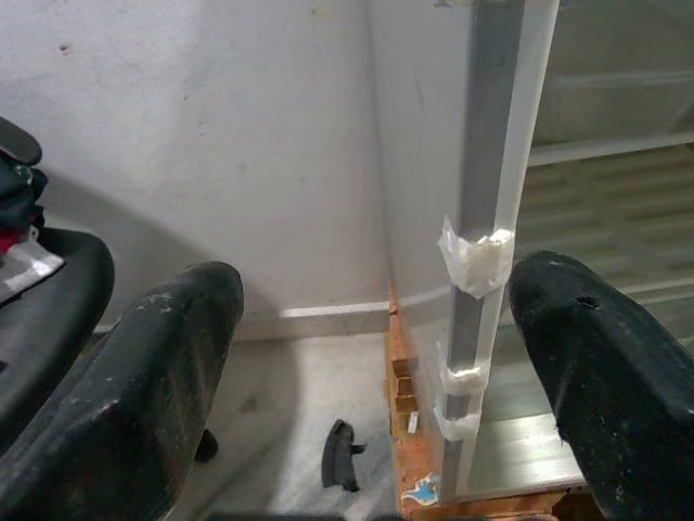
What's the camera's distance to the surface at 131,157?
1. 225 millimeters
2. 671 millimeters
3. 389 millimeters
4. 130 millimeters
2. 671 millimeters
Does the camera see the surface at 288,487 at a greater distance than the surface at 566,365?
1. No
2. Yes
2. Yes
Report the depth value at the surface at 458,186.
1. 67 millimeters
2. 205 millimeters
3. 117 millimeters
2. 205 millimeters
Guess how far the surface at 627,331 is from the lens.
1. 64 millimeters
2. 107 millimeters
1. 64 millimeters
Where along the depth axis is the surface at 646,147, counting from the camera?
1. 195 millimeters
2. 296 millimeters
2. 296 millimeters
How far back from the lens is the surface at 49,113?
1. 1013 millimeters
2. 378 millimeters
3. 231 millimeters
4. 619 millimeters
4. 619 millimeters
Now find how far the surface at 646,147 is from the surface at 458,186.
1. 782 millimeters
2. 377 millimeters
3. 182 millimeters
3. 182 millimeters
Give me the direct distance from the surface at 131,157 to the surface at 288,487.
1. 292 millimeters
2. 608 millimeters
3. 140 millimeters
2. 608 millimeters
